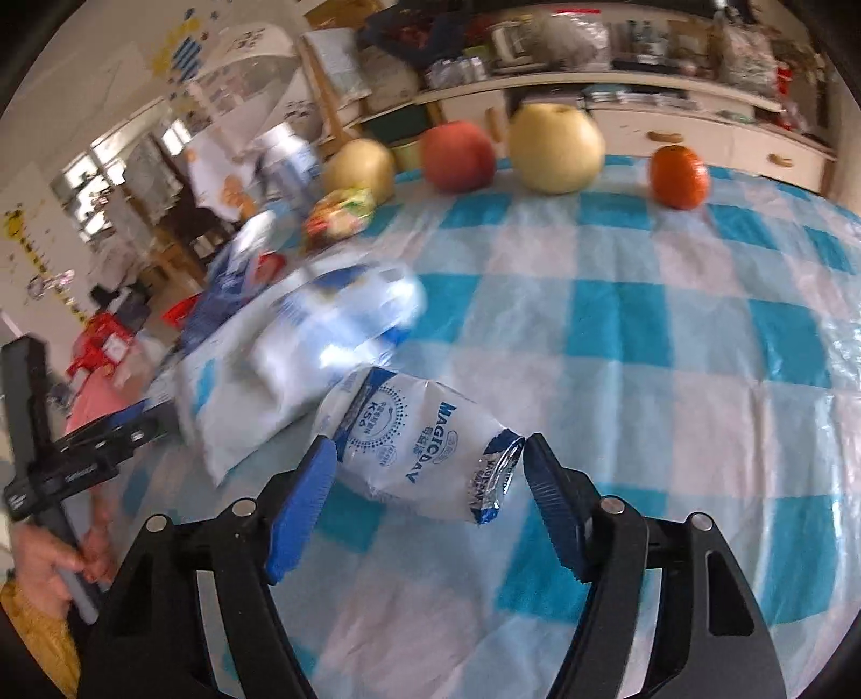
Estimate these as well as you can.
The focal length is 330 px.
**Question:** For a 6.8 centimetres opening, is the crinkled white-and-blue plastic wrapper at pixel column 414, row 442 narrow enough?
(A) Yes
(B) No
**Answer:** (A) Yes

**Question:** Depth reading at the small orange?
(A) 16.3 centimetres
(B) 26.4 centimetres
**Answer:** (A) 16.3 centimetres

**Question:** Pick the nearer of the red apple at pixel column 458, row 158 and the crinkled white-and-blue plastic wrapper at pixel column 414, row 442.
(A) the red apple
(B) the crinkled white-and-blue plastic wrapper
**Answer:** (B) the crinkled white-and-blue plastic wrapper

